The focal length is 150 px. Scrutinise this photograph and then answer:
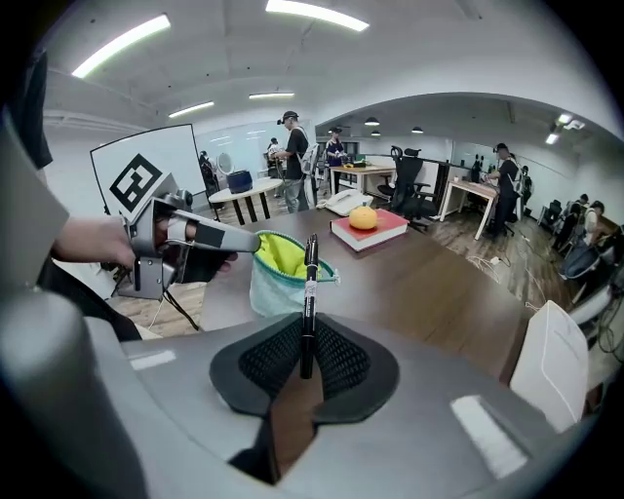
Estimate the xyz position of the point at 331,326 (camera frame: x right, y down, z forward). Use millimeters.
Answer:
(14, 53, 86)

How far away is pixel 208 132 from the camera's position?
10.527ft

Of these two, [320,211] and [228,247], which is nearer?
[228,247]

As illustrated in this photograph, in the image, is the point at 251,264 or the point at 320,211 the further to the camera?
the point at 320,211

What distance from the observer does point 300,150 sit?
63.26 inches

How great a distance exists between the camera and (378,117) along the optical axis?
155.18 inches

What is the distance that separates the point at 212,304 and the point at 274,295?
247mm

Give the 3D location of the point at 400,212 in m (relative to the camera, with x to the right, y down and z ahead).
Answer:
(1.145, -0.393, 1.683)

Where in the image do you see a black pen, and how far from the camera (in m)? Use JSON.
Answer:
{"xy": [308, 291], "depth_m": 0.121}

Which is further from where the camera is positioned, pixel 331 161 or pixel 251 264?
pixel 331 161

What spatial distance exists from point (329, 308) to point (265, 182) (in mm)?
1906

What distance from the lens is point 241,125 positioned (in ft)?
11.498

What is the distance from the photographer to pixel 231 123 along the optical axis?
3.363 meters

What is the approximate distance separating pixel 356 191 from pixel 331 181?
2615mm

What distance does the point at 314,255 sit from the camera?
5.35 inches

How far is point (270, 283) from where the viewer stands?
0.647ft

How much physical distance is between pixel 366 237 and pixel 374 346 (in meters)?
0.423

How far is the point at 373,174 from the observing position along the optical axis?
2754 millimetres
